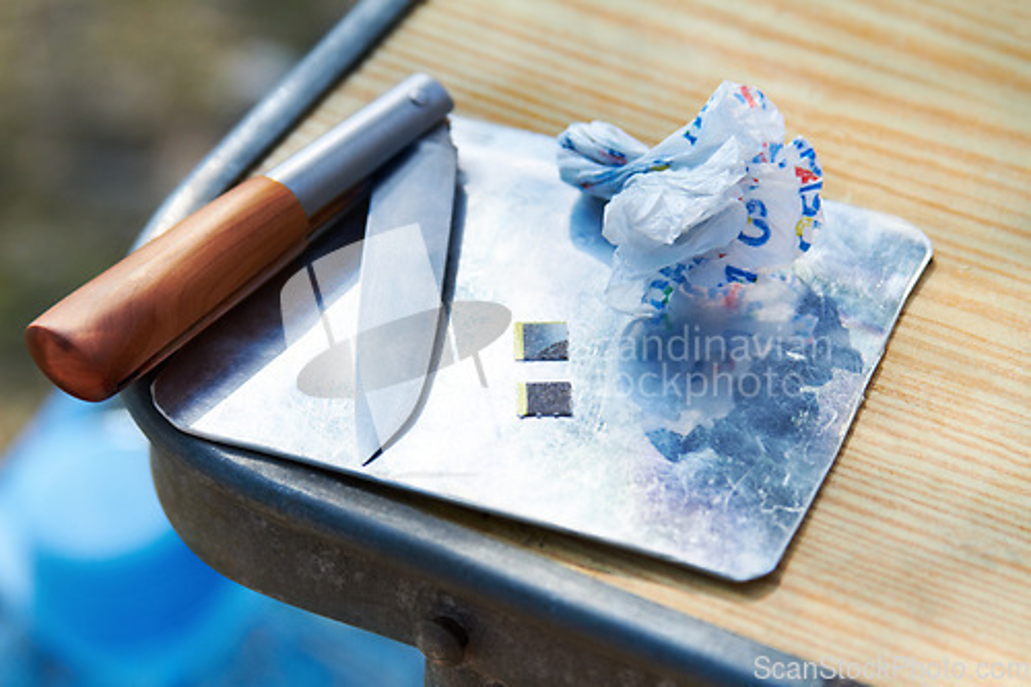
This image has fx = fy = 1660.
For the crumpled plastic wrapper at [697, 199], is its width over 10 cm?
A. No
B. Yes
A. No
What's the knife blade at [401, 289]'s width? Roughly is fine.
2 cm.
Do you know how wide the knife at [219, 252] is?
A. 11 cm
B. 6 cm
C. 2 cm
D. 4 cm
C. 2 cm
For the log: distance between the knife blade at [401, 289] and the knife at [219, 252]?
A. 6 cm
B. 4 cm
B. 4 cm
What is the longest dimension of the knife at [219, 252]?
A. 18 cm
B. 11 cm
C. 31 cm
B. 11 cm
